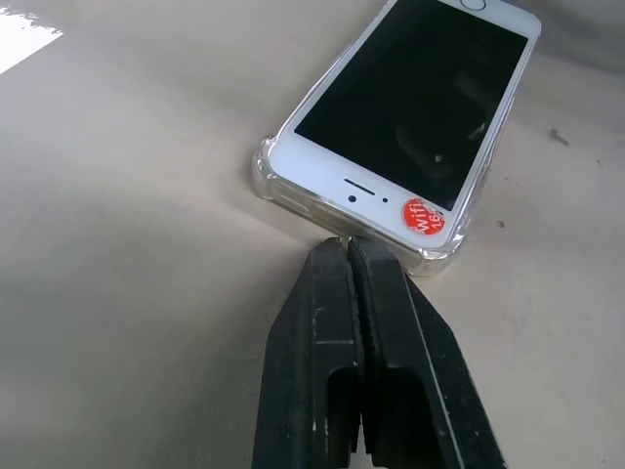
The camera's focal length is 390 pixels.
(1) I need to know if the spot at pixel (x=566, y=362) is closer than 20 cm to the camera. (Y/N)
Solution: Y
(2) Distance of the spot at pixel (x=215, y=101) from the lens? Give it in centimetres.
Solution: 11.9
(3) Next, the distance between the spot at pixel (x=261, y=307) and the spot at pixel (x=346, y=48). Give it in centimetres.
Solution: 9.2
